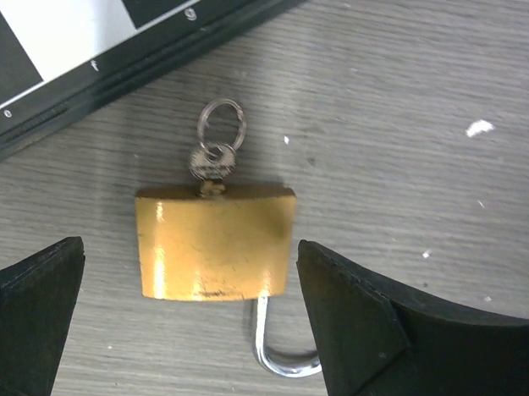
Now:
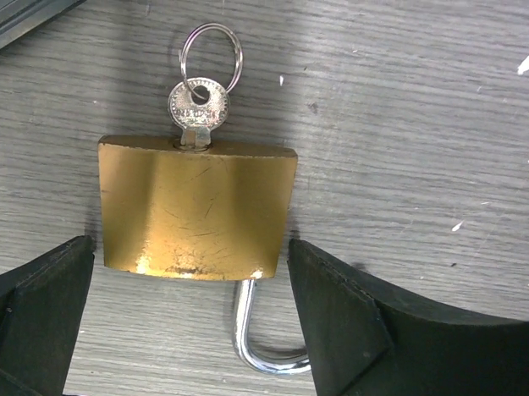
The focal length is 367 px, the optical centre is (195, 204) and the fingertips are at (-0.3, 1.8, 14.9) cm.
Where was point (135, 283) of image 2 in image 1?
[160, 304]
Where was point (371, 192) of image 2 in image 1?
[358, 227]
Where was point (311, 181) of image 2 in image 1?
[309, 218]
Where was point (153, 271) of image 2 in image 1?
[183, 296]
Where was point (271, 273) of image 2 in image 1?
[280, 291]
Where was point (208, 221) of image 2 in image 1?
[228, 253]
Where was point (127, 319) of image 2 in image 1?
[151, 335]
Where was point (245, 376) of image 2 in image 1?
[252, 384]
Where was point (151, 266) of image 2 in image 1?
[181, 292]
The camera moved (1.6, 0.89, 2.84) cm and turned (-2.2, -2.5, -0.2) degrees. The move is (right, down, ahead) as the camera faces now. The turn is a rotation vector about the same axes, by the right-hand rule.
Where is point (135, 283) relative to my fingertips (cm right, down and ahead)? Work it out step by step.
In image 1: (160, 304)
Lens distortion: small
Corrected for the turn = (160, 304) rotated by (2.2, 2.5, 0.2) degrees = (176, 289)
Parallax in x = 176 - 135 = 41 px
Pixels from centre = 176 - 195 = -19 px
Depth = (focal length * move right - pixels from centre * move ahead) / parallax = (367 * 1.6 - (-19) * 2.84) / 41 = (587.2 - (-53.96)) / 41 = 641.16 / 41 = 15.6 cm
Right of the camera = (x - centre x) * depth / focal length = (135 - 195) * 15.6 / 367 = -2.6 cm
Down from the camera = (y - centre y) * depth / focal length = (283 - 204) * 15.6 / 367 = 3.4 cm
From the fingertips = (right, down, depth) - fingertips = (-2.6, 3.4, 15.6) - (-0.3, 1.8, 14.9) = (-2.3, 1.6, 0.7) cm
Between the fingers? maybe
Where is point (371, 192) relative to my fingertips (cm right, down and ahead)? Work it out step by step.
In image 1: (358, 227)
Lens distortion: small
Corrected for the turn = (358, 227) rotated by (2.2, 2.5, 0.2) degrees = (377, 214)
Parallax in y = 214 - 192 = 22 px
Pixels from centre = 214 - 204 = 10 px
Depth = (focal length * move down - pixels from centre * move ahead) / parallax = (367 * 0.89 - 10 * 2.84) / 22 = (326.63 - 28.4) / 22 = 298.23 / 22 = 13.6 cm
Right of the camera = (x - centre x) * depth / focal length = (371 - 195) * 13.6 / 367 = 6.5 cm
Down from the camera = (y - centre y) * depth / focal length = (192 - 204) * 13.6 / 367 = -0.4 cm
From the fingertips = (right, down, depth) - fingertips = (6.5, -0.4, 13.6) - (-0.3, 1.8, 14.9) = (6.8, -2.2, -1.3) cm
Between the fingers? no
